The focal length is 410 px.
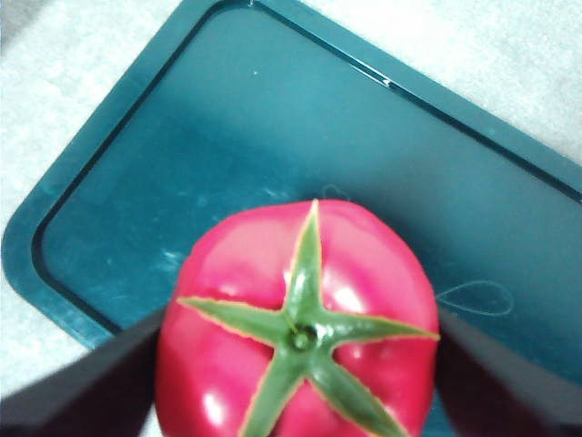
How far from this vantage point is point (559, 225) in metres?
0.157

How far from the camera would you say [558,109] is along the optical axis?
0.547 ft

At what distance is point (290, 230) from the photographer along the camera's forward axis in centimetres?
10.0

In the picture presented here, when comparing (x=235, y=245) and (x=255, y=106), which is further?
(x=255, y=106)

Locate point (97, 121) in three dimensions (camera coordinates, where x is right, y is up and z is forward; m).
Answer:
(-0.082, 0.039, 0.169)

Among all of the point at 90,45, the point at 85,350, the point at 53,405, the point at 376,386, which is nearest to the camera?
the point at 53,405

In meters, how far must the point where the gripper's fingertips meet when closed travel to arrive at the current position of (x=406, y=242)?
0.057

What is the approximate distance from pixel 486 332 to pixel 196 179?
0.125 metres

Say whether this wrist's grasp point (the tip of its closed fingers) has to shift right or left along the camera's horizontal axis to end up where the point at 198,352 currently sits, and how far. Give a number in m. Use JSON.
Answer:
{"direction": "left", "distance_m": 0.024}

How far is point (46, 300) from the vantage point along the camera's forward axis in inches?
6.12

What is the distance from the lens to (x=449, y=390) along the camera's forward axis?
10.1 centimetres

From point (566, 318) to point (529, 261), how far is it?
24 mm

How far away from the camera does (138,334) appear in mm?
101

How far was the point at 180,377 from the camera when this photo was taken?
0.094 metres

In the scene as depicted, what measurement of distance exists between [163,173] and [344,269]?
101 millimetres

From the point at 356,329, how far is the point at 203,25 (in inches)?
5.80

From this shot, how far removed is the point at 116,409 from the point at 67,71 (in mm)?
150

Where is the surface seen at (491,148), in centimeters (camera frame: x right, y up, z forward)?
(7.6, 2.7, 16.3)

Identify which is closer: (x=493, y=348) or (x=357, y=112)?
(x=493, y=348)

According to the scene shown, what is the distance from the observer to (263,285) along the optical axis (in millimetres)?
95

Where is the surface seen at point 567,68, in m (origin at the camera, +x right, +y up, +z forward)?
(0.111, 0.061, 0.169)

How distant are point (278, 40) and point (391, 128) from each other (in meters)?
0.061

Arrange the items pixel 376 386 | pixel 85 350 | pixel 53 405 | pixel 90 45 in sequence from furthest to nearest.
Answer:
pixel 90 45
pixel 85 350
pixel 376 386
pixel 53 405

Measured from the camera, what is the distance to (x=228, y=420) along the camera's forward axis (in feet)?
0.288

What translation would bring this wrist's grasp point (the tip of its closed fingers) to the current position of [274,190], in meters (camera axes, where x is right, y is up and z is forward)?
(-0.011, 0.040, 0.040)

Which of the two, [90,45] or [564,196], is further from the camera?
[90,45]

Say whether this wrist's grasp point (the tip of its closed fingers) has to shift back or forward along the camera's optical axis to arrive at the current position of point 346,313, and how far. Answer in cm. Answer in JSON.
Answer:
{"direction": "back", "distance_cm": 3.2}
